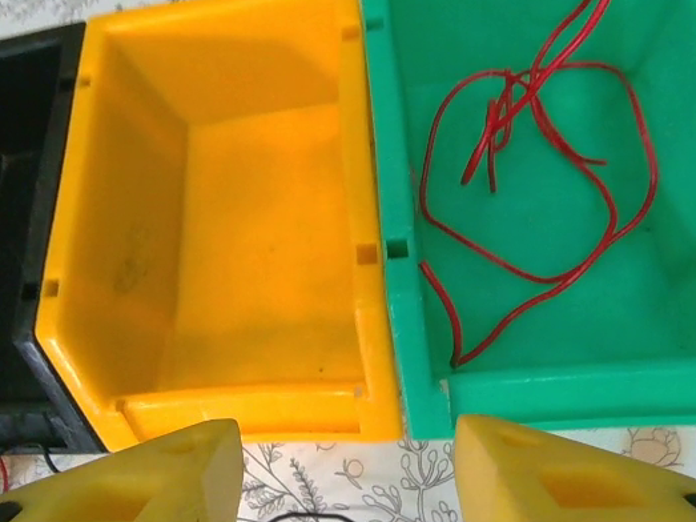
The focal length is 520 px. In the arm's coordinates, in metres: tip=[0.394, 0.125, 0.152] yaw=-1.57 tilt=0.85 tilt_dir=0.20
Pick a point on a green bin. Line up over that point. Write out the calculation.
Green bin: at (551, 390)
Going straight down, the gripper lands at: (415, 447)
Offset right in the picture ≈ 0.051 m
Offset up in the picture ≈ 0.016 m
Picture right, in the arm's axes = (cos(yaw), sin(yaw)) = (cos(-1.57), sin(-1.57)) = (0.001, -1.000)
Picture up, in the arm's axes = (-sin(yaw), cos(yaw)) = (1.000, 0.001)
Move = offset right × picture right + offset up × picture up = 0.051 × (0.001, -1.000) + 0.016 × (1.000, 0.001) = (0.016, -0.051) m
Target = tip + move = (0.394, 0.125) + (0.016, -0.051) = (0.410, 0.074) m
Length of the move = √(0.016² + (-0.051)²) = 0.053 m
Lined up before the move (within 0.02 m)? 0.053 ≥ 0.02, so no
